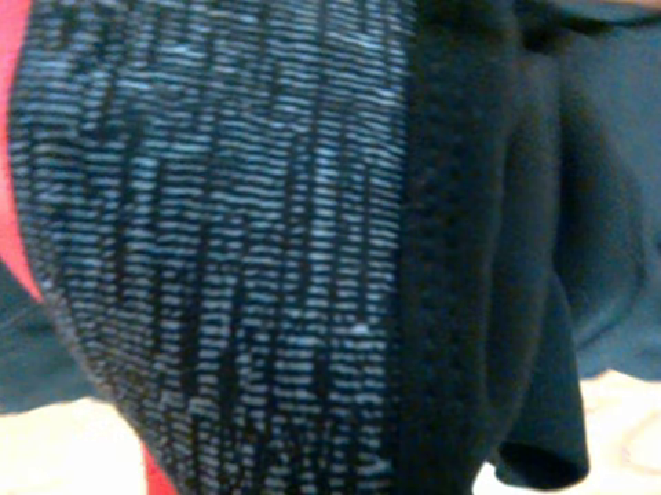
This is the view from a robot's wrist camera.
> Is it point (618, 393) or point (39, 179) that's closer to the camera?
point (39, 179)
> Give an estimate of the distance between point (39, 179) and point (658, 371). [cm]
roughly 34.8 centimeters
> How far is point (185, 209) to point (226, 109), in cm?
roughly 1.7 centimeters
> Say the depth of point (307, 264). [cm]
roughly 7.1 centimeters
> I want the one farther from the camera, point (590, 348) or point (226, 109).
point (590, 348)
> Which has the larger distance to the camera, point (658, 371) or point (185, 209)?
point (658, 371)
